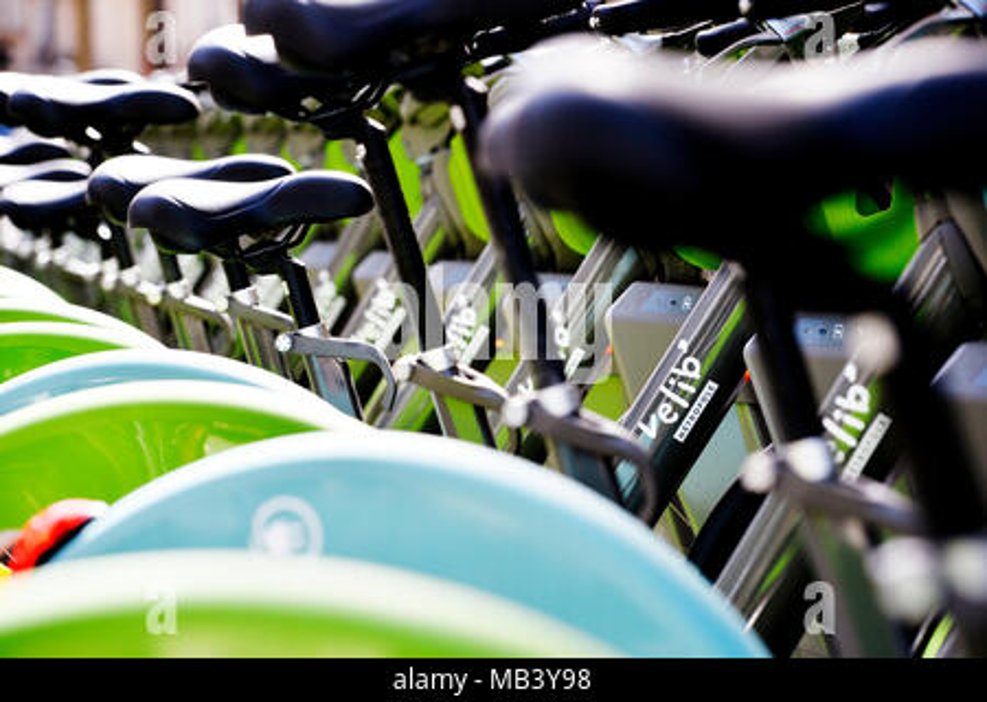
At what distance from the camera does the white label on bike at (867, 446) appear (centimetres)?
202.2 cm
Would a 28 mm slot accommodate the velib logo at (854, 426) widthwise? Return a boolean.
false
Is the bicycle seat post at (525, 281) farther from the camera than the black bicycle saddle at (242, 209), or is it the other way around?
the black bicycle saddle
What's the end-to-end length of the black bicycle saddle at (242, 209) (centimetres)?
22.8 cm
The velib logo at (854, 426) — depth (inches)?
79.8 in
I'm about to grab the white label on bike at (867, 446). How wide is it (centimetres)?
1.4 cm
